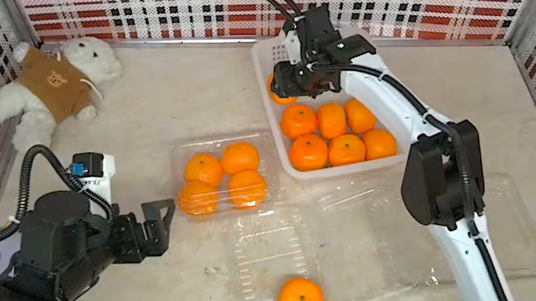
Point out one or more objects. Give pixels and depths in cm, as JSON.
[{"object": "orange two right container", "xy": [308, 152], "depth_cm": 97.5}, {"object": "white teddy bear", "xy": [50, 86], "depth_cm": 105.2}]
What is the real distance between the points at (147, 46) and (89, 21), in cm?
15.0
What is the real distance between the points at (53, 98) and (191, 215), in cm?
38.8
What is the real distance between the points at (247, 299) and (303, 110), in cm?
37.0
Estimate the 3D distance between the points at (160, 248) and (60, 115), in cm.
52.2
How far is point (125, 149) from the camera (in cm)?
104.5
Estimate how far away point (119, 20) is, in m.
1.24
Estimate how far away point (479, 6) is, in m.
1.21
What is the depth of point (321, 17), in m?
0.85
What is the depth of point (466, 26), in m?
1.25
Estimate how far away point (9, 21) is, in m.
1.17
